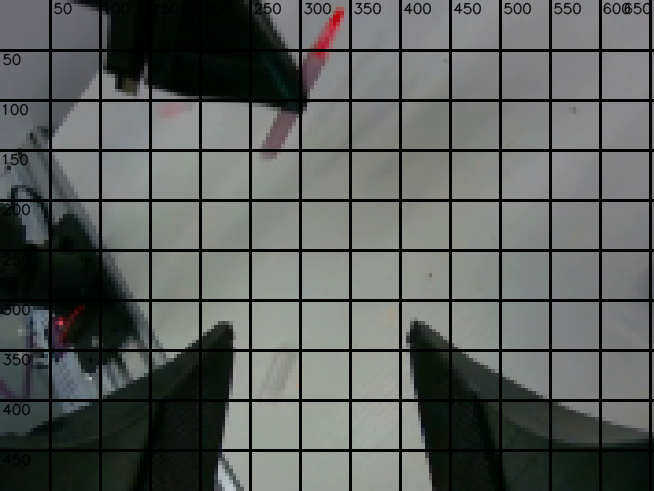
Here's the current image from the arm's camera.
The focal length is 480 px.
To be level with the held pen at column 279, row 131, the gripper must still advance 18.1 centimeters.
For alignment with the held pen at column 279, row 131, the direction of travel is left.
